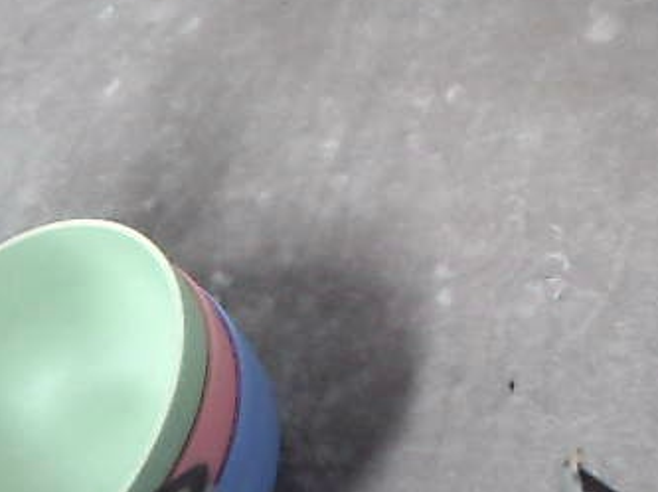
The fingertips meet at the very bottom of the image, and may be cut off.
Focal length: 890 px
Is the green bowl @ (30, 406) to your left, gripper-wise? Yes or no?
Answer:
yes
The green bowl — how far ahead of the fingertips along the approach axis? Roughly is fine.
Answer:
about 9 in
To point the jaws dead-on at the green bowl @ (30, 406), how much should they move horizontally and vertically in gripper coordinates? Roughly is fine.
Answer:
6 in to the left, then 4 in down
